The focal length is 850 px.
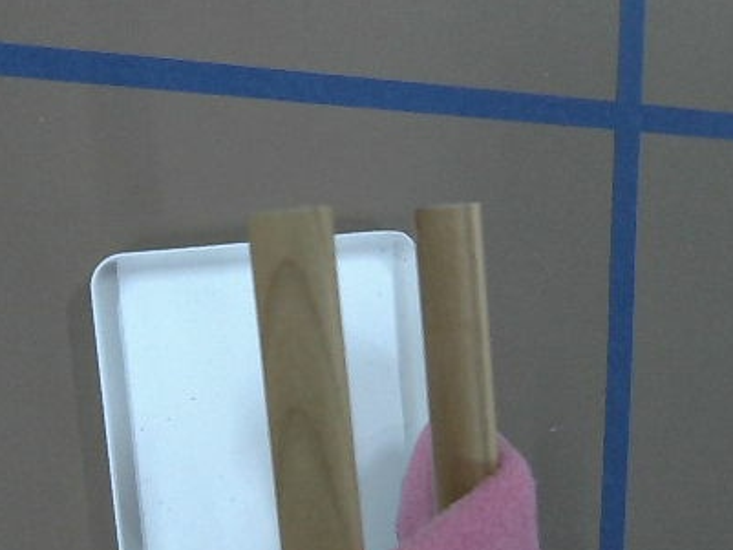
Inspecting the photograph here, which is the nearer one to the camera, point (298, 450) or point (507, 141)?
point (298, 450)

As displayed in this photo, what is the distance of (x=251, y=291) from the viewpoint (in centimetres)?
27.1

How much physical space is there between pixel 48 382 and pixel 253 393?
6.3 cm

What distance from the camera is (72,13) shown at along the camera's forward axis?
0.845 ft

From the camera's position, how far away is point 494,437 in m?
0.177

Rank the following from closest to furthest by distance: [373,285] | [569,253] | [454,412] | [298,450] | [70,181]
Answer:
[298,450]
[454,412]
[70,181]
[373,285]
[569,253]

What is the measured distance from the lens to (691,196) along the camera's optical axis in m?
0.321

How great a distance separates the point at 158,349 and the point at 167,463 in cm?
3.6

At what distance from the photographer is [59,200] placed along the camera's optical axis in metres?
0.255

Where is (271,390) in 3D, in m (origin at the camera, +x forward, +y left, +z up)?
(0.146, 0.016, -0.020)

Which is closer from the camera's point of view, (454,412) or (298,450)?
(298,450)

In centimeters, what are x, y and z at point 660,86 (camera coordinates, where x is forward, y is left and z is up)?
(31.7, -10.6, 6.8)

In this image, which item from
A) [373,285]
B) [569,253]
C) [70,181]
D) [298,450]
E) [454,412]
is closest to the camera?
[298,450]

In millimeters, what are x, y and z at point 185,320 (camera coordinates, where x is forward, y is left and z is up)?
(264, 57, -14)

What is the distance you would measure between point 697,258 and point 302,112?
0.156m

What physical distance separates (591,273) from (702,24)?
0.101 meters

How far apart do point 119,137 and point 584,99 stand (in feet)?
0.527

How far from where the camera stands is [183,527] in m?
0.263

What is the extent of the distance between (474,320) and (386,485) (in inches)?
4.82

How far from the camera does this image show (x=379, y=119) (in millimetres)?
286

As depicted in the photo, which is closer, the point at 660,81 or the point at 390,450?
the point at 390,450

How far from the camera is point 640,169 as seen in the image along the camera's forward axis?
0.315m

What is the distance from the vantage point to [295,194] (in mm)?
277
